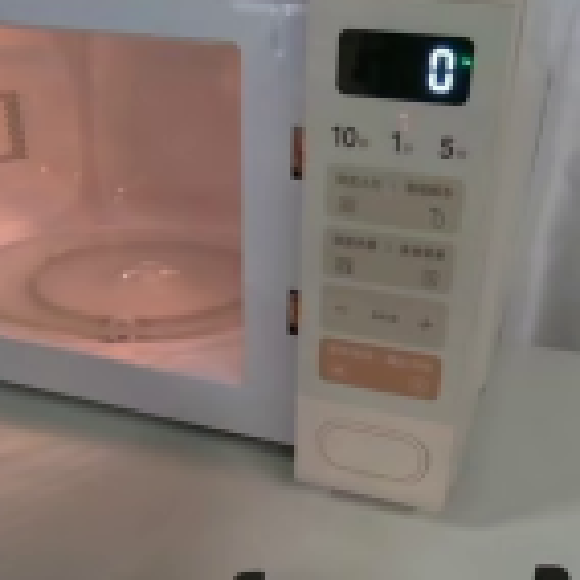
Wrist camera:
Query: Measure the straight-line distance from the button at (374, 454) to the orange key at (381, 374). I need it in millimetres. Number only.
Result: 46
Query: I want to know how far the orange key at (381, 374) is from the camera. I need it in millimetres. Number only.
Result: 315
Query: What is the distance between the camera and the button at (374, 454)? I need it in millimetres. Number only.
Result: 336
